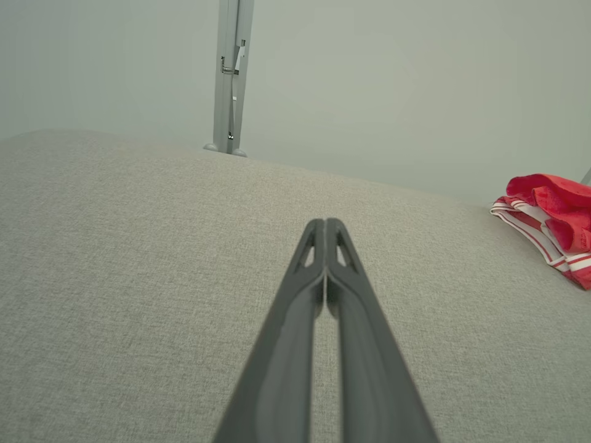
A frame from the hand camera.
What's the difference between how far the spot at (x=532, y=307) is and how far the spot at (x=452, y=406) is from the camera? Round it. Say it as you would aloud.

eight centimetres

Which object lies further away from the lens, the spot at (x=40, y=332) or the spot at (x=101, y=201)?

the spot at (x=101, y=201)

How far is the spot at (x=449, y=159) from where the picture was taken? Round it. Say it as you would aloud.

seventy centimetres

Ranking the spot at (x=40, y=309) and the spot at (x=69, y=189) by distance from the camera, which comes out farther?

the spot at (x=69, y=189)

